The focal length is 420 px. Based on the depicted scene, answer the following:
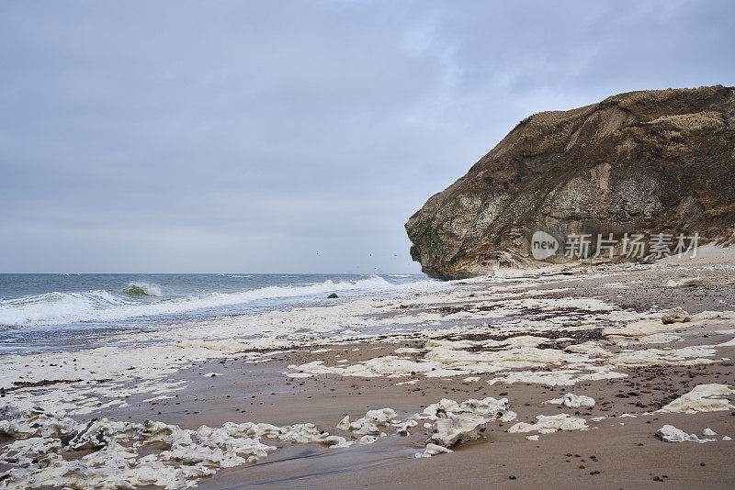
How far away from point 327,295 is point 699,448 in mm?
35238

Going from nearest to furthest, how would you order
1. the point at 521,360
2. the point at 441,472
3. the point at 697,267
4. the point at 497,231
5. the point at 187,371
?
the point at 441,472
the point at 521,360
the point at 187,371
the point at 697,267
the point at 497,231

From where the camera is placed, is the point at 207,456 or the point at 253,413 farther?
the point at 253,413

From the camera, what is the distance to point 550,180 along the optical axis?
48.7m

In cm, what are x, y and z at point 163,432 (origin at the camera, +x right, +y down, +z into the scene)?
(-209, 193, 432)

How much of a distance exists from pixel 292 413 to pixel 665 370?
15.6 feet

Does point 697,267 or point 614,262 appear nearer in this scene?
point 697,267

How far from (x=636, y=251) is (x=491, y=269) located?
44.5 ft

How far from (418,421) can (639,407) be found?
2165 mm

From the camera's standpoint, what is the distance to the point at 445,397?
17.0 ft

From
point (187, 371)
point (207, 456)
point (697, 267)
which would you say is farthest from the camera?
point (697, 267)

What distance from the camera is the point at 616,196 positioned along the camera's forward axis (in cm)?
4369

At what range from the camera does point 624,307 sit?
38.1ft

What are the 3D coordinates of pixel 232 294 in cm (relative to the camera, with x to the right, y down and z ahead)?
(-1182, 431, 3694)

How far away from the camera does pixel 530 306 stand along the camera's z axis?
14.3 metres

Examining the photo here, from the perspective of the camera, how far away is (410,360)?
24.5 feet

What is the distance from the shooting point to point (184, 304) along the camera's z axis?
28172 millimetres

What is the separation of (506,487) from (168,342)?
447 inches

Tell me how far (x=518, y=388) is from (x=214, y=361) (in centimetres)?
634

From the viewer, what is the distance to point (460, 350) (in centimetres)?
790

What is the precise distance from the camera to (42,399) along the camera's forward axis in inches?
249

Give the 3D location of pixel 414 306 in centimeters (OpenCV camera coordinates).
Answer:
(205, 265, 1825)

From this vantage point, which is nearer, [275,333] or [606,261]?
[275,333]
